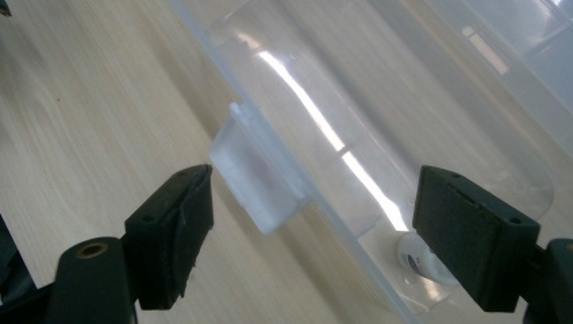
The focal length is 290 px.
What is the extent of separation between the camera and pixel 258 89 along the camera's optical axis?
0.856 feet

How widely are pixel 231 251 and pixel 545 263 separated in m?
0.204

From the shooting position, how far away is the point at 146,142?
25.2 cm

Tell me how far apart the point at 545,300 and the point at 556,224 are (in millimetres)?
243

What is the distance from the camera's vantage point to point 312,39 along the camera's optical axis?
270 mm

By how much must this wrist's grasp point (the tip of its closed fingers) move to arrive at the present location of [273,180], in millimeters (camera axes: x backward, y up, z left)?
(-46, -3, 15)

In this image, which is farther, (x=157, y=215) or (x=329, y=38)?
(x=329, y=38)

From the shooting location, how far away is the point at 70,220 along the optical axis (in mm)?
240

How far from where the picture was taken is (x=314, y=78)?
0.263 metres

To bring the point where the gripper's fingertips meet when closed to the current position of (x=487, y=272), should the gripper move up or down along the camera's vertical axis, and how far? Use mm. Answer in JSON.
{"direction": "down", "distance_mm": 20}

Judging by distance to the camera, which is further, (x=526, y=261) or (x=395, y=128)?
(x=395, y=128)

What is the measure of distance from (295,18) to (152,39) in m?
0.135

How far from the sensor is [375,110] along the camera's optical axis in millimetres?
257

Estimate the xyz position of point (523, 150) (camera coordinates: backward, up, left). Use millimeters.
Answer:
(-250, 10, -204)

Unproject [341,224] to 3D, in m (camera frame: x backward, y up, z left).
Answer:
(-0.238, -0.051, -0.045)

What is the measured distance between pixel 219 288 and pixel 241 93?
16.3 centimetres

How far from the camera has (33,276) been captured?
0.232 m

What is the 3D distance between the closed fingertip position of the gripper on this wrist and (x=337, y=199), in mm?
136

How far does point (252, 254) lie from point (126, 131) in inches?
5.95

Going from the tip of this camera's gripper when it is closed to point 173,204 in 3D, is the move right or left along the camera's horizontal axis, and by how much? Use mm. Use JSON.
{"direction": "left", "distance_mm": 37}

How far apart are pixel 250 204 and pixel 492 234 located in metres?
0.138

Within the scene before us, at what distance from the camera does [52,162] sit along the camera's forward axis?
0.249 meters

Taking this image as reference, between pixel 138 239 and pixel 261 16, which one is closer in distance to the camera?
pixel 138 239

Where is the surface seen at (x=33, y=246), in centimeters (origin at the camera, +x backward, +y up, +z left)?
(-23.6, -6.9, 20.5)

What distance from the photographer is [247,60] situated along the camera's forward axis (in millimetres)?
266
